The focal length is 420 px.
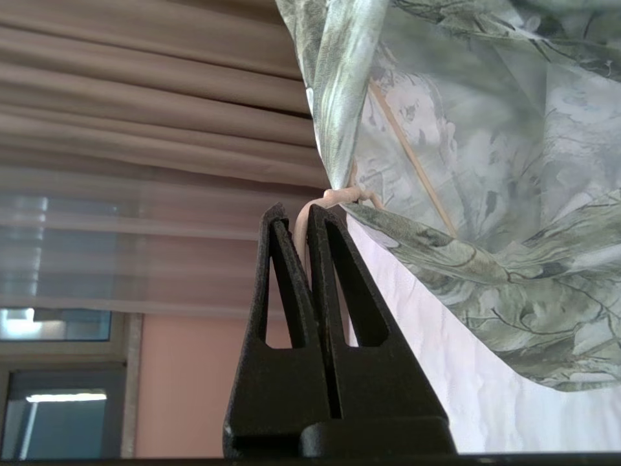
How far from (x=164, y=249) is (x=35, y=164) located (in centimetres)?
50.3

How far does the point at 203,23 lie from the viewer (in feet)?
4.622

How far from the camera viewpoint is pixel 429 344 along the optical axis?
29.10 inches

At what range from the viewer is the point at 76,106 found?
50.58 inches

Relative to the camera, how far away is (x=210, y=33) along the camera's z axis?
1.432 meters

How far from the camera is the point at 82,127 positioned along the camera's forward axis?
1.304m

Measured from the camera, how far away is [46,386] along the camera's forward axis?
1.221 metres

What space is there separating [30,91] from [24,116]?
0.080 meters

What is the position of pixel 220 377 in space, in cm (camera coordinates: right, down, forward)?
(-31.0, 49.2, 140.1)

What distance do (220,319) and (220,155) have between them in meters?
0.588

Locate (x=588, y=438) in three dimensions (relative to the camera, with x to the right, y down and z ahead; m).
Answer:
(0.296, 0.220, 0.473)

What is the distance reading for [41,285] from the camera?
4.122ft

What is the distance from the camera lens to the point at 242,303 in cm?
149.8

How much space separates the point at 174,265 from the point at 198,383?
40.9 cm
